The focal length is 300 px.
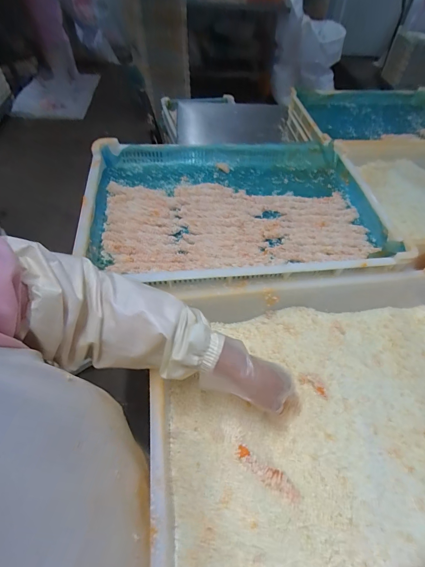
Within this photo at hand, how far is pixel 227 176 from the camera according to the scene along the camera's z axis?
0.729 metres

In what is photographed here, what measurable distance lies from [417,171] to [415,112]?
46.8 centimetres

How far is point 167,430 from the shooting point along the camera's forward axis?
43.8 cm

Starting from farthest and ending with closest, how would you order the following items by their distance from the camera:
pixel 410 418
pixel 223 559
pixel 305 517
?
pixel 410 418
pixel 305 517
pixel 223 559

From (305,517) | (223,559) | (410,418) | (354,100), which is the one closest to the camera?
(223,559)

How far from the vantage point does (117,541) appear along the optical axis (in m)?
0.264

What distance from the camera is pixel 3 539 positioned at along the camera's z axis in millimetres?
174

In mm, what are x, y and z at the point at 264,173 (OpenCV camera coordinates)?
(131, -275, 734)

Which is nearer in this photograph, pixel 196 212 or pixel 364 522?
pixel 364 522

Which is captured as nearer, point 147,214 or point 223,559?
point 223,559

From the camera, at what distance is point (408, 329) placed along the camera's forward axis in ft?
1.902

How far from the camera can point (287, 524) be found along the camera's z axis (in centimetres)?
37.7

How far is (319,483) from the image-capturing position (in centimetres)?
41.4

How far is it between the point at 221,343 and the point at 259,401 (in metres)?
0.098

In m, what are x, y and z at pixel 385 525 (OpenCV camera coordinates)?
(0.222, 0.310, 0.372)

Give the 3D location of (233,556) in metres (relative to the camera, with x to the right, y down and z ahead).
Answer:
(0.025, 0.311, 0.347)

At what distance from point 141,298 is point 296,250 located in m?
0.321

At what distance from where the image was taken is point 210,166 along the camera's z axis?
734 millimetres

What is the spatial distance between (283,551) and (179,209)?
1.836 feet

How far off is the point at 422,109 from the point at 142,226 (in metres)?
1.338

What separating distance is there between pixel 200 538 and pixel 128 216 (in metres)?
0.514

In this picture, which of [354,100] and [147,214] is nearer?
[147,214]

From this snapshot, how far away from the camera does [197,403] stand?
48.3 cm
